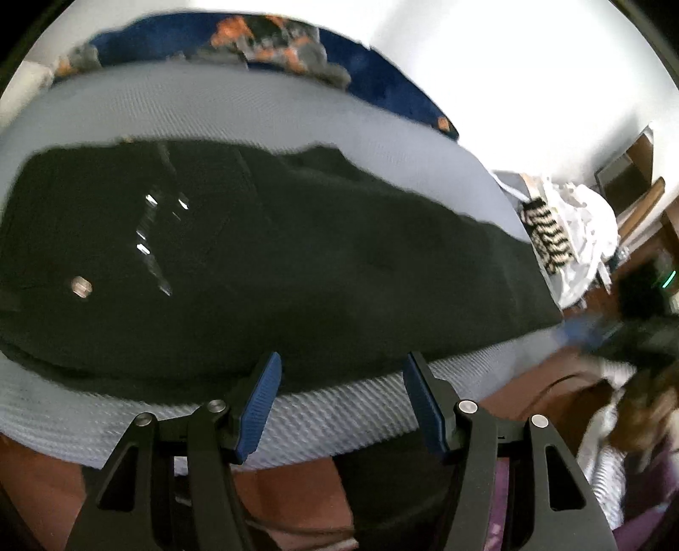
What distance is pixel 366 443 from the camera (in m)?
0.150

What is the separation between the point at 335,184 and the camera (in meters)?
0.234

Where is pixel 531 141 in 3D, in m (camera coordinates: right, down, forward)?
(0.718, -0.542, 0.672)

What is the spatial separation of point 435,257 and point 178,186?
244 mm

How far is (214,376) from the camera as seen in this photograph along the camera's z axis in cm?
12.4

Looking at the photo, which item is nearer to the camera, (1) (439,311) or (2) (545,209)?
(1) (439,311)

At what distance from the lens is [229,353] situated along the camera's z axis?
0.434 ft

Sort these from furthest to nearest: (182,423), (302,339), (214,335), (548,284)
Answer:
(548,284) → (302,339) → (214,335) → (182,423)

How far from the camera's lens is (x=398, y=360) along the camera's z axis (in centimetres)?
18.5

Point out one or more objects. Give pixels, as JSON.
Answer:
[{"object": "blue floral blanket", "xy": [263, 47]}, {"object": "grey mesh mattress", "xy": [340, 416]}]

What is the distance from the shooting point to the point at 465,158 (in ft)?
1.909

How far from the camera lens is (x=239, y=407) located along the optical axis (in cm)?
7.3

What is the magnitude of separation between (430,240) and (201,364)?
0.244 meters

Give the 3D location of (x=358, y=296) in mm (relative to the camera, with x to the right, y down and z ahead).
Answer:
(13, 8, 189)

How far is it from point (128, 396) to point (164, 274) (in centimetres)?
7.4

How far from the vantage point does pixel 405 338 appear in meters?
0.195

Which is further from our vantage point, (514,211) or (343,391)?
(514,211)

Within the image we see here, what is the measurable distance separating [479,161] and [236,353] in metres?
0.816
